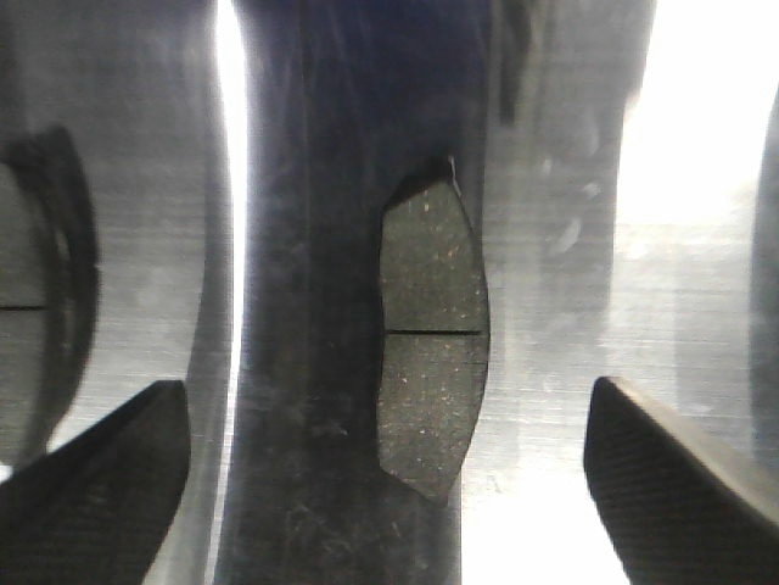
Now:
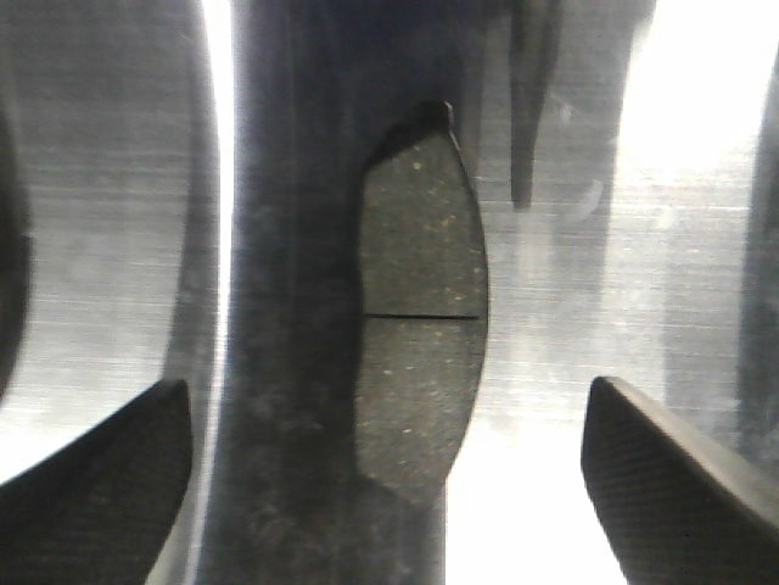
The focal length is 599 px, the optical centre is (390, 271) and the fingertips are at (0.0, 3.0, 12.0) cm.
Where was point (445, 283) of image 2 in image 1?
[452, 304]
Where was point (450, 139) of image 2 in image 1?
[453, 186]
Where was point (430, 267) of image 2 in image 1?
[439, 290]
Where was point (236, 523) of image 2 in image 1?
[271, 522]
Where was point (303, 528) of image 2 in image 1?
[332, 526]
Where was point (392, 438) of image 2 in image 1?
[410, 438]
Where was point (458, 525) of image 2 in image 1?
[471, 525]
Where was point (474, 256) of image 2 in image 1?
[475, 281]
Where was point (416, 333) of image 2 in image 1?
[429, 346]
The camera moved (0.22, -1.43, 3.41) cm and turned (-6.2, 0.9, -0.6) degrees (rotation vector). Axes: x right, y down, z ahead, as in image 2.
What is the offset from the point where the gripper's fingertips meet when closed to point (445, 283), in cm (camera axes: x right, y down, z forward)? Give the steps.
Same point in image 1: (452, 304)
Lens distortion: small
Corrected for the turn = (452, 304) rotated by (6.2, -0.9, 0.6) degrees = (442, 240)
Parallax in y = 240 - 283 = -43 px
Pixels from centre = 240 - 271 = -31 px
Depth = (focal length * move down - pixels from centre * move ahead) / parallax = (599 * (-1.43) - (-31) * 3.41) / (-43) = (-856.57 - (-105.71)) / (-43) = -750.86 / (-43) = 17.5 cm
Right of the camera = (x - centre x) * depth / focal length = (445 - 390) * 17.5 / 599 = 1.6 cm
Down from the camera = (y - centre y) * depth / focal length = (283 - 271) * 17.5 / 599 = 0.4 cm
From the fingertips = (right, down, depth) - fingertips = (1.6, 0.4, 17.5) - (0.0, 3.0, 12.0) = (1.6, -2.6, 5.5) cm
Between the fingers? no
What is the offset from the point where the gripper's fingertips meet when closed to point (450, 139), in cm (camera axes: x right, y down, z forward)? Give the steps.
Same point in image 1: (453, 186)
Lens distortion: small
Corrected for the turn = (453, 186) rotated by (6.2, -0.9, 0.6) degrees = (446, 119)
Parallax in y = 119 - 139 = -20 px
Pixels from centre = 119 - 271 = -152 px
Depth = (focal length * move down - pixels from centre * move ahead) / parallax = (599 * (-1.43) - (-152) * 3.41) / (-20) = (-856.57 - (-518.32)) / (-20) = -338.25 / (-20) = 16.9 cm
Right of the camera = (x - centre x) * depth / focal length = (450 - 390) * 16.9 / 599 = 1.7 cm
Down from the camera = (y - centre y) * depth / focal length = (139 - 271) * 16.9 / 599 = -3.7 cm
From the fingertips = (right, down, depth) - fingertips = (1.7, -3.7, 16.9) - (0.0, 3.0, 12.0) = (1.7, -6.7, 4.9) cm
Between the fingers? no
